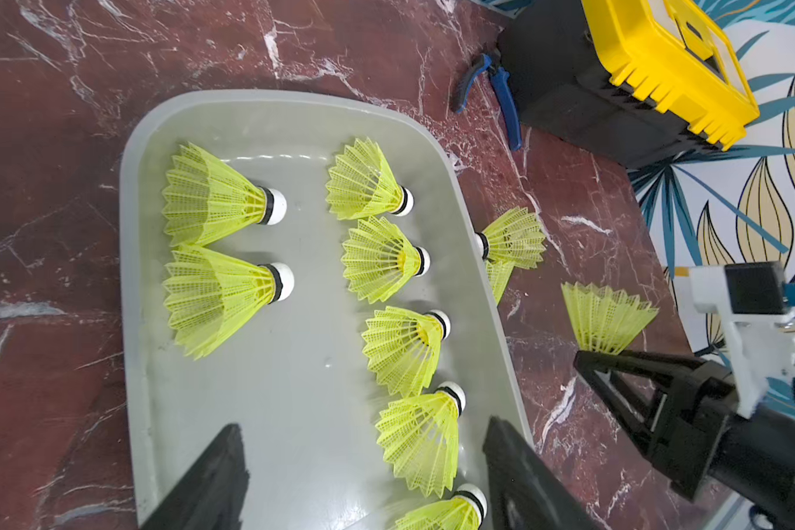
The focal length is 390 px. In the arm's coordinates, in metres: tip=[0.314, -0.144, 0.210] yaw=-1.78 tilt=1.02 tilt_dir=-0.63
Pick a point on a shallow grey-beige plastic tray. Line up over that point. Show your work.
Shallow grey-beige plastic tray: at (286, 381)
Where the gripper would land: (195, 418)
Offset right in the image ≈ 0.058 m
Offset up in the image ≈ 0.020 m
Image right, in the arm's axes = (cos(yaw), sin(yaw)) = (cos(-1.78), sin(-1.78)) = (-0.208, -0.978)
Image up, in the arm's axes = (-sin(yaw), cos(yaw)) = (0.978, -0.208)
Move = offset right · image right + offset up · image up = 0.058 · (-0.208, -0.978) + 0.020 · (0.978, -0.208) = (0.007, -0.061) m
Target = tip + move = (0.314, -0.144) + (0.007, -0.061) = (0.321, -0.205) m
Distance to move = √(0.007² + (-0.061)²) = 0.061 m
Lined up already (within 0.02 m)? 0.061 ≥ 0.02, so no
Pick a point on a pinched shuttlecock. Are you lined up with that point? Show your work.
Pinched shuttlecock: at (212, 201)
Where the gripper would land: (195, 418)
Offset right in the image ≈ -0.019 m (as if seen from straight overhead; perspective puts the point's pixel right of the landing spot)
Offset up in the image ≈ 0.110 m
Image right, in the arm's axes = (cos(yaw), sin(yaw)) = (cos(-1.78), sin(-1.78)) = (-0.208, -0.978)
Image up, in the arm's axes = (-sin(yaw), cos(yaw)) = (0.978, -0.208)
Move = offset right · image right + offset up · image up = -0.019 · (-0.208, -0.978) + 0.110 · (0.978, -0.208) = (0.112, -0.004) m
Target = tip + move = (0.314, -0.144) + (0.112, -0.004) = (0.426, -0.148) m
Distance to move = √(0.112² + (-0.004)²) = 0.112 m
Lined up (within 0.02 m)? 0.112 ≥ 0.02, so no
